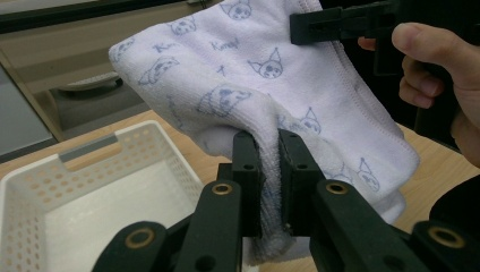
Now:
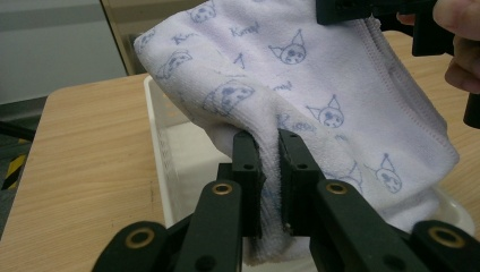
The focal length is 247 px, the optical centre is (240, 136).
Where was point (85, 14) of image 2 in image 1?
out of view
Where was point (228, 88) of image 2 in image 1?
moved
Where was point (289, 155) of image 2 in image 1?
on the gripper
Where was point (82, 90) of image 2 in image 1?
out of view
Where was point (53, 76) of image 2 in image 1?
out of view
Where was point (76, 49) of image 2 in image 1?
out of view
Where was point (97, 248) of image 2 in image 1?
out of view
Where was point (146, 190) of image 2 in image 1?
out of view
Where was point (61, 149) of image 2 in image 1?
out of view
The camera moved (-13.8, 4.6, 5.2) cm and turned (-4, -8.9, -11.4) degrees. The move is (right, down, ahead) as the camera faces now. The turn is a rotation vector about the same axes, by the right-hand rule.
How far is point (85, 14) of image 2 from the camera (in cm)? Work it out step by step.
Match in image 1: out of view, so can't triangulate
Depth by eye: about 110.9 cm
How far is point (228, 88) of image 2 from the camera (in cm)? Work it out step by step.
Match in image 1: it moved, so can't triangulate
Depth by eye: about 10.5 cm
